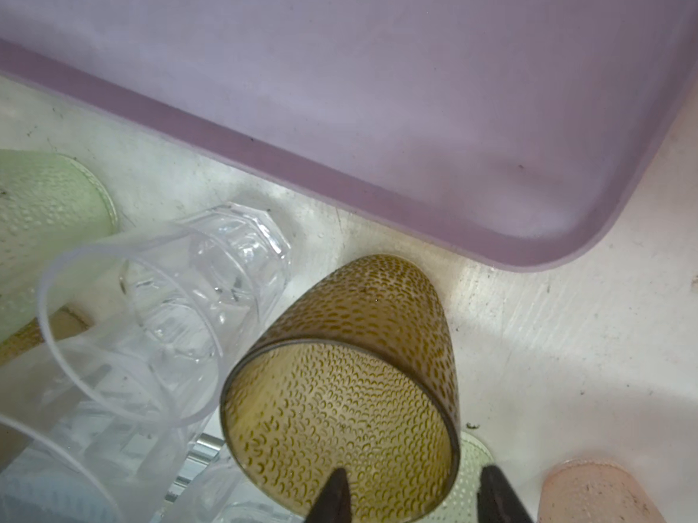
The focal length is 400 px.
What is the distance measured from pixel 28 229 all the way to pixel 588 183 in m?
0.21

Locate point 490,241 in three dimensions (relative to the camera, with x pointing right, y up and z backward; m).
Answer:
(0.058, 0.008, -0.155)

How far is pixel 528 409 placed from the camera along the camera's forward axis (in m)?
0.19

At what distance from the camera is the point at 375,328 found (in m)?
0.12

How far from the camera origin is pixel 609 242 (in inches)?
5.74

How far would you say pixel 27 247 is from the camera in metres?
0.17

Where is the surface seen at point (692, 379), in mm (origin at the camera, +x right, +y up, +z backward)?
(157, -51, -157)

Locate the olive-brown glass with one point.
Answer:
(356, 378)

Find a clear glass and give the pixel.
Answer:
(158,316)

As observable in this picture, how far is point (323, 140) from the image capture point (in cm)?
16.4

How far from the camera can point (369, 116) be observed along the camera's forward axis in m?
0.15

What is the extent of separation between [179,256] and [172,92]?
0.240ft

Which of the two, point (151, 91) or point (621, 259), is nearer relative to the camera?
point (621, 259)

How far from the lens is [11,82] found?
0.20 metres

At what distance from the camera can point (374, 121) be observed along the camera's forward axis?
0.507ft

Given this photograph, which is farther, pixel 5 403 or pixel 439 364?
pixel 5 403

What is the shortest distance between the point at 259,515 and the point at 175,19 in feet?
0.60

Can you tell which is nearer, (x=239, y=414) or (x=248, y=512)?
(x=239, y=414)

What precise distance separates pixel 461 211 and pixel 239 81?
0.326 ft
